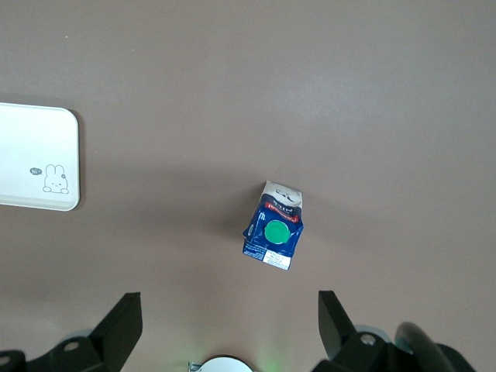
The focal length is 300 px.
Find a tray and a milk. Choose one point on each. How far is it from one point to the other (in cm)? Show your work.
Tray: pixel (36, 158), depth ≈ 64.2 cm
Milk: pixel (273, 229), depth ≈ 41.8 cm
Offset across the image ≈ 50.9 cm
Depth offset = 64.2 − 41.8 = 22.4 cm
Straight-line distance = √(offset across the image² + depth offset²) = √(50.9² + 22.4²) = 55.6 cm
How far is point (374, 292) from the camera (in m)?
0.637
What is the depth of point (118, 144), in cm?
62.6
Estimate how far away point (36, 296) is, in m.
0.715
